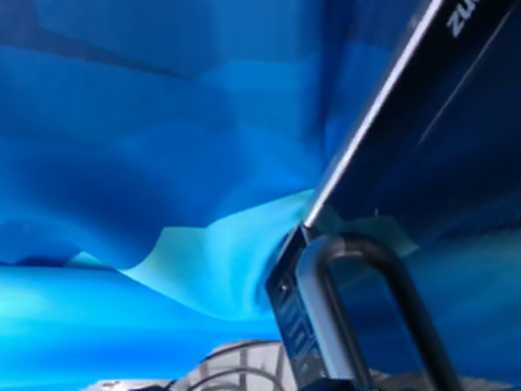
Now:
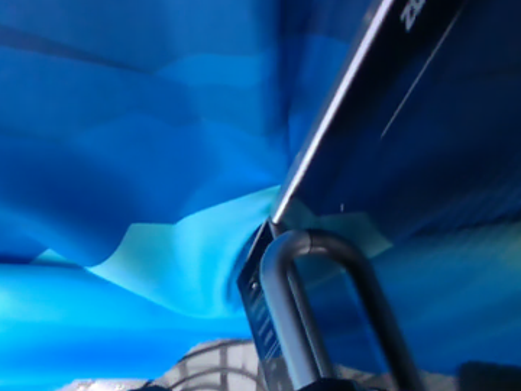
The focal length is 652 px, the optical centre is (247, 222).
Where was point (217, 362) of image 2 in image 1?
[238, 363]
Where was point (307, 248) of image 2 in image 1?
[342, 251]
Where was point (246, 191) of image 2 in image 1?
[277, 196]
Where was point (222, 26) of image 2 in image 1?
[265, 34]
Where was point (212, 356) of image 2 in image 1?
[232, 357]
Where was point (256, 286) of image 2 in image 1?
[287, 288]
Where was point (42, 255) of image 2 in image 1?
[76, 258]
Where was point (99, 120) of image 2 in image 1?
[138, 126]
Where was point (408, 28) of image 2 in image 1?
[456, 34]
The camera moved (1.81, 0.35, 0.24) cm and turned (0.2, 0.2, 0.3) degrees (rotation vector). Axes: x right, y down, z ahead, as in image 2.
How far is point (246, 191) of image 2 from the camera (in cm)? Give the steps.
Match in image 1: (277, 196)
Lens distortion: small
Without the rotation = (277, 196) rotated by (-0.2, -0.2, -0.3) degrees = (275, 198)
Disparity in x = 275 - 246 = 29 px
Pixels from centre = 275 - 247 = 28 px
Depth = (focal length × move right - pixels from centre × move ahead) / disparity = (652 × 1.81 - 28 × 0.24) / 29 = (1180.12 - 6.72) / 29 = 1173.4 / 29 = 40.5 cm
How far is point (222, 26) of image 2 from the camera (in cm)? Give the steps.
Match in image 1: (265, 34)
Lens distortion: small
Without the rotation = (265, 34) rotated by (-0.2, -0.2, -0.3) degrees = (262, 36)
Disparity in x = 262 - 222 = 40 px
Pixels from centre = 262 - 247 = 15 px
Depth = (focal length × move right - pixels from centre × move ahead) / disparity = (652 × 1.81 - 15 × 0.24) / 40 = (1180.12 - 3.6) / 40 = 1176.52 / 40 = 29.4 cm
